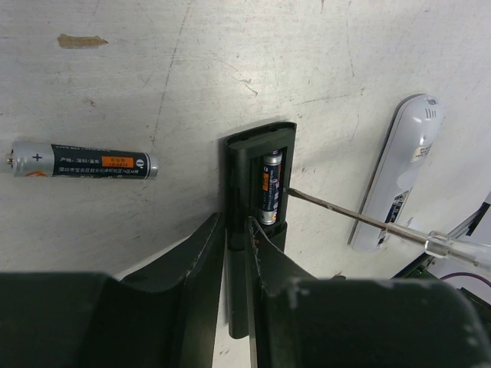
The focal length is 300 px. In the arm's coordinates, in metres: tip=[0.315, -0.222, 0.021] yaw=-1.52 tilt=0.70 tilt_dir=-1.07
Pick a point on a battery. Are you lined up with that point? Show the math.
Battery: at (29, 160)
Where the gripper would land if lowered vertically: (233, 222)
Gap right in the image ≈ -0.068 m
Gap up in the image ≈ 0.058 m
Image right, in the arm's axes = (cos(yaw), sin(yaw)) = (cos(-1.52), sin(-1.52)) = (0.051, -0.999)
Image up, in the arm's axes = (-sin(yaw), cos(yaw)) = (0.999, 0.051)
Move = gap right * image right + gap up * image up = -0.068 * (0.051, -0.999) + 0.058 * (0.999, 0.051) = (0.054, 0.071) m
Target = tip + move = (0.315, -0.222) + (0.054, 0.071) = (0.369, -0.151) m
Distance to move = sqrt(0.054^2 + 0.071^2) = 0.089 m
Lined up (within 0.02 m)? 0.089 >= 0.02, so no
